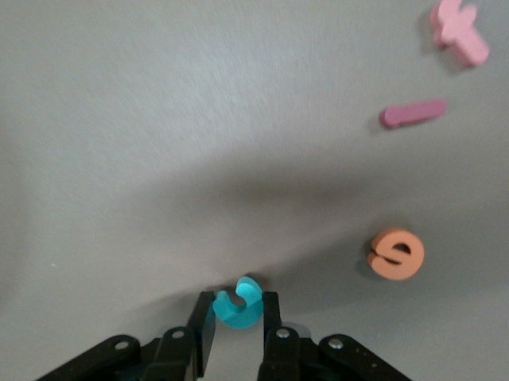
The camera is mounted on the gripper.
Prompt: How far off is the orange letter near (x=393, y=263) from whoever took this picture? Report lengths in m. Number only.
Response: 0.15

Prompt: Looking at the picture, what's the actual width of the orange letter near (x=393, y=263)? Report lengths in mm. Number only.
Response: 26

